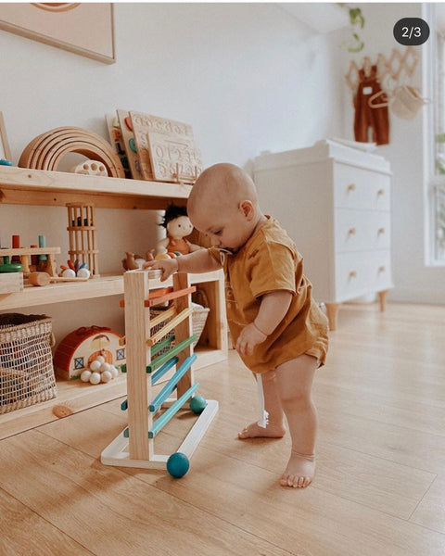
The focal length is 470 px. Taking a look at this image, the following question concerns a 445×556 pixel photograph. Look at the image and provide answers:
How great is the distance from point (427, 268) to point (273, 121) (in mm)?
1335

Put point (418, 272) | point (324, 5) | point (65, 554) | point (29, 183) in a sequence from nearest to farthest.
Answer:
1. point (65, 554)
2. point (29, 183)
3. point (324, 5)
4. point (418, 272)

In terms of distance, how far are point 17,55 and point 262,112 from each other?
50.4 inches

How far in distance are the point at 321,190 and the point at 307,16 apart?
1126 millimetres

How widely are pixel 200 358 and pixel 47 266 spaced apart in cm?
61

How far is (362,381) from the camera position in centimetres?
142

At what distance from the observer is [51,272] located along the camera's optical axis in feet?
4.11

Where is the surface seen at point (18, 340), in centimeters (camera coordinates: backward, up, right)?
(-114, -15, -50)

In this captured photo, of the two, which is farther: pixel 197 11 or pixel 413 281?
pixel 413 281

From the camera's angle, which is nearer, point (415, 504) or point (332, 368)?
point (415, 504)

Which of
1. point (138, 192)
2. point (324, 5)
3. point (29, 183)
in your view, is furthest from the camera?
point (324, 5)

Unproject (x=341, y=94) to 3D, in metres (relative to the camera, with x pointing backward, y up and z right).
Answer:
(-3.08, 1.20, 0.78)

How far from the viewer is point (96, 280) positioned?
1.30 meters

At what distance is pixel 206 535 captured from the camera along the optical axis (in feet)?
2.30

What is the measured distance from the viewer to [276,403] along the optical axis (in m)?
1.04

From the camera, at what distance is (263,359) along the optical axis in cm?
91

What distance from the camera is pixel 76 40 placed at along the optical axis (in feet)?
4.95

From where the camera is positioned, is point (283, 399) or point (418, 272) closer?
point (283, 399)

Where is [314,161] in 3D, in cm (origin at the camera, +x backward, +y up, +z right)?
(-214, 53, 42)

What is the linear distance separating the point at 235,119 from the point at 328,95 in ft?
3.43

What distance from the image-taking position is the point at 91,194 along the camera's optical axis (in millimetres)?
1556

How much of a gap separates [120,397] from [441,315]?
1817 millimetres

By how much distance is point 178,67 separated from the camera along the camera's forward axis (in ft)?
6.20
